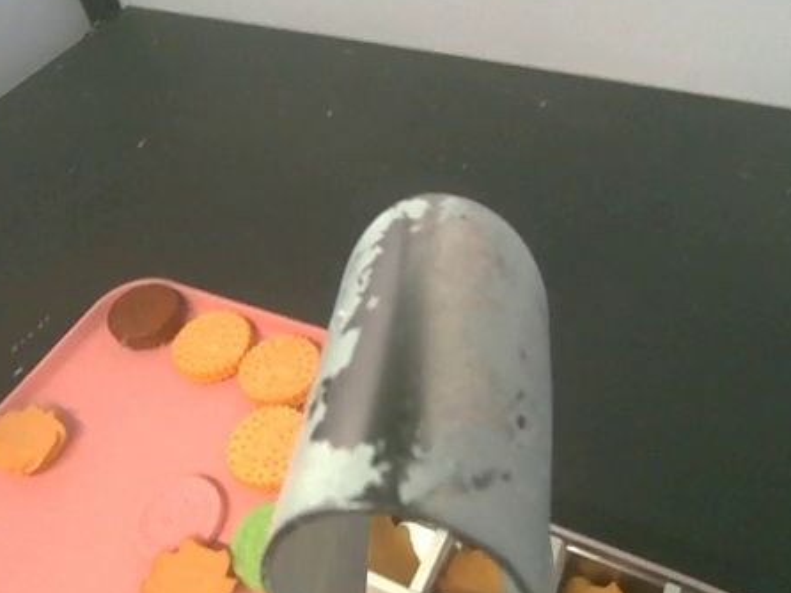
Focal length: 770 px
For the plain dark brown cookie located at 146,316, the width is 4 centimetres.
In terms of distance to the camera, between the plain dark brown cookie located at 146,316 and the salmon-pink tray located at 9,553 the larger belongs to the plain dark brown cookie.
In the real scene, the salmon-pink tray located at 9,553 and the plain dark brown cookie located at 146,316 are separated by 14 centimetres, point to point.
